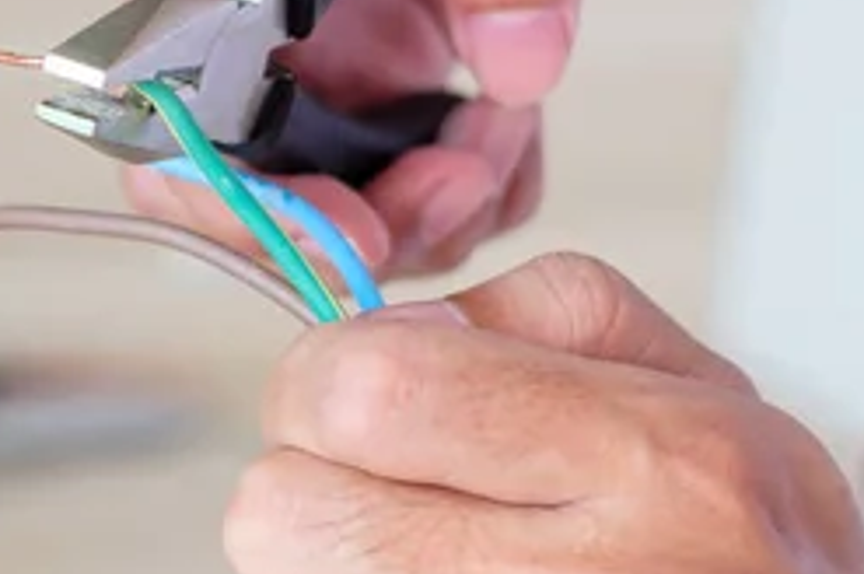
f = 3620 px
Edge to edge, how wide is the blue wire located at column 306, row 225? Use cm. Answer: 0.4 cm
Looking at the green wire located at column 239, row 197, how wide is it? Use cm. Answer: 0.4 cm
